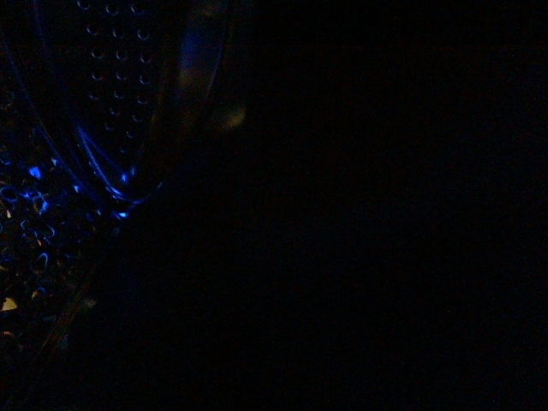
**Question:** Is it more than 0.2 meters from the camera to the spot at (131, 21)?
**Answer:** Yep.

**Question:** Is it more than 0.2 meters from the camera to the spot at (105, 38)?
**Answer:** Yep.

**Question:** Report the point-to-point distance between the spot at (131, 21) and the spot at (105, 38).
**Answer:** 0.027 meters.

